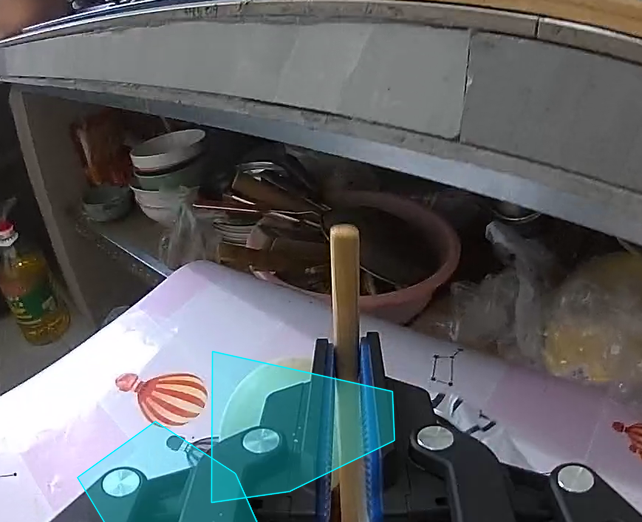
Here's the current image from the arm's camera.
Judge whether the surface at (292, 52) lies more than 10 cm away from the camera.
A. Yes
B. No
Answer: A. Yes
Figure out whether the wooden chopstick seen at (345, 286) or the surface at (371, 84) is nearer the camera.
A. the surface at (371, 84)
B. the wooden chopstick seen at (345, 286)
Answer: B. the wooden chopstick seen at (345, 286)
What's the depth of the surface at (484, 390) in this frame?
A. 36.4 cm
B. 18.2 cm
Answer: A. 36.4 cm
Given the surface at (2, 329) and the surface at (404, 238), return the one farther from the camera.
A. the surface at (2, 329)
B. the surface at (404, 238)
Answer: A. the surface at (2, 329)
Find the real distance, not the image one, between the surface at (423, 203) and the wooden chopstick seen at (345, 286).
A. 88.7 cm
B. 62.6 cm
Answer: B. 62.6 cm
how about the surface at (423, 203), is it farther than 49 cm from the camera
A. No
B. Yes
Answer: B. Yes
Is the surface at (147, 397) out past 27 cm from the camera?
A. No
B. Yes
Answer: B. Yes
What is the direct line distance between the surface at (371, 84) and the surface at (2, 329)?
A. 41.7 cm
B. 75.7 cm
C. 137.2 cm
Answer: C. 137.2 cm
